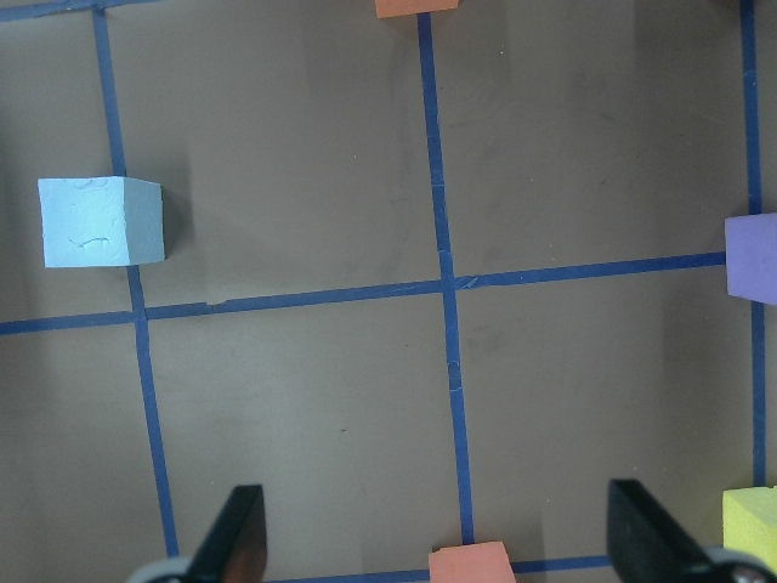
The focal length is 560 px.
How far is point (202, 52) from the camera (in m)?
0.425
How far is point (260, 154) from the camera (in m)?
0.432
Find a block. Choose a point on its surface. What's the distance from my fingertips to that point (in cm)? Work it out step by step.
Where the fingertips would meet: pixel (432, 494), depth ≈ 16.0 cm
Block: pixel (101, 221), depth ≈ 38.1 cm
Forward = object depth − fingertip depth = 38.1 − 16.0 = 22.1 cm
Right of the fingertips ≈ -20.8 cm
Down from the fingertips ≈ -10.5 cm
Straight-line distance = √(forward² + right² + down²) = √(22.1² + (-20.8)² + (-10.5)²) = 32.1 cm
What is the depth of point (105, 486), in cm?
46.5
